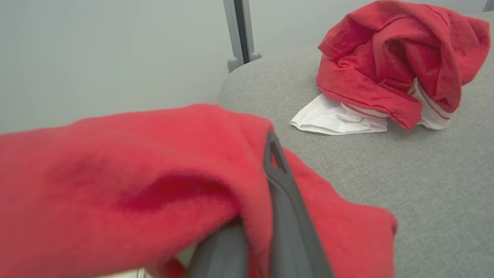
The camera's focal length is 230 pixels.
narrower than 2.9 inches, the cloth at <397, 42>? Reply YES or NO. -> NO
What distance separates the cloth at <397, 42> from the camera? Answer in a sentence. -> The estimated depth of the cloth at <397, 42> from the camera is 8.9 inches.
What's the biggest dimension of the cloth at <397, 42>? Answer in a sentence. -> Taking its longest dimension, the cloth at <397, 42> measures about 6.4 inches.
